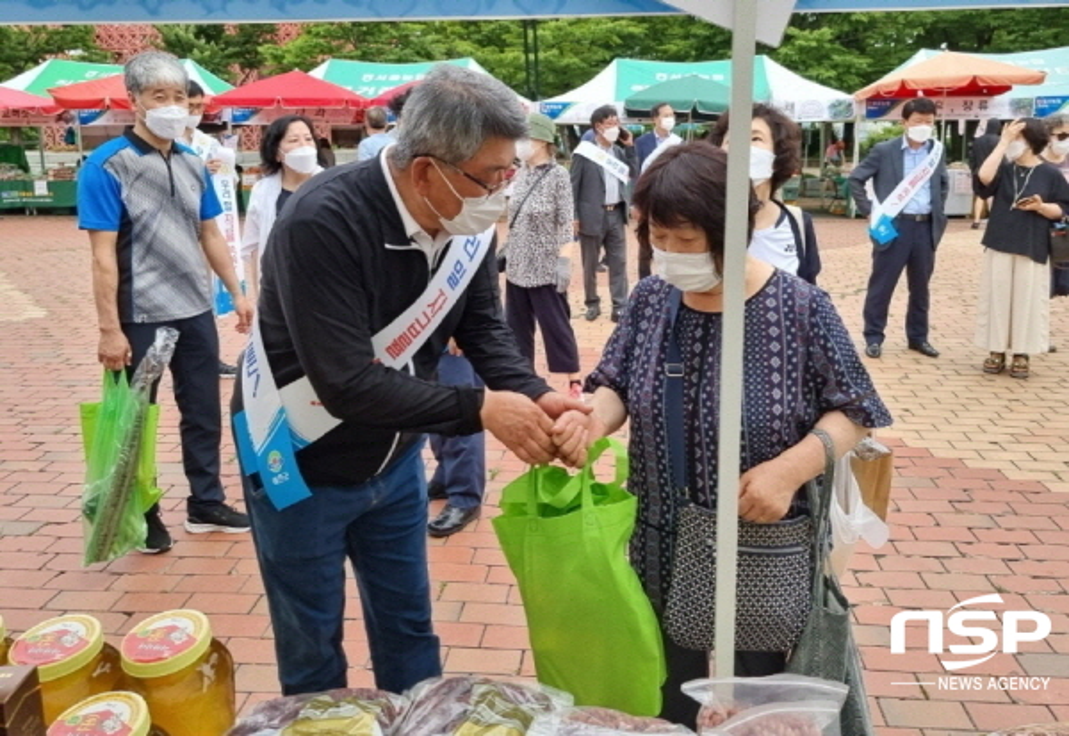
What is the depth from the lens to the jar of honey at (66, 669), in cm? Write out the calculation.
Opposite edges: (9, 663), (97, 619)
Physical size parallel to the image plane: about 17.5 cm
Size in pixels = sqrt((97 - 9)^2 + (663 - 619)^2) = 98 px
Focal length: about 990 px
Depth = focal length * physical size / size in pixels = 990 * 17.5 / 98 = 176.8 cm
